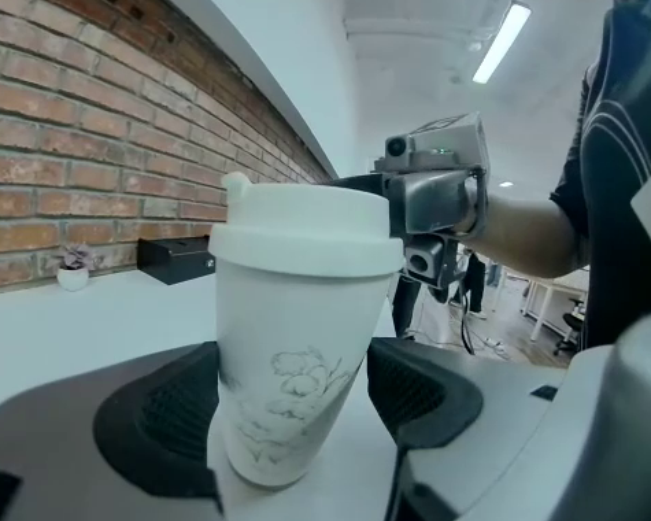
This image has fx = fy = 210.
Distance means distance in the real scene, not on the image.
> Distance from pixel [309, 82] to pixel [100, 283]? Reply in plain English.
Just about 1137 millimeters.
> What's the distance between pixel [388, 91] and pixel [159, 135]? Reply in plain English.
Estimated: 3429 millimeters.
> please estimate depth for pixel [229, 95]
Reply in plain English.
Close to 522 millimeters.
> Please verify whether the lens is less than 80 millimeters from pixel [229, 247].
yes
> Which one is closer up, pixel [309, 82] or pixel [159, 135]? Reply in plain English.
Pixel [159, 135].
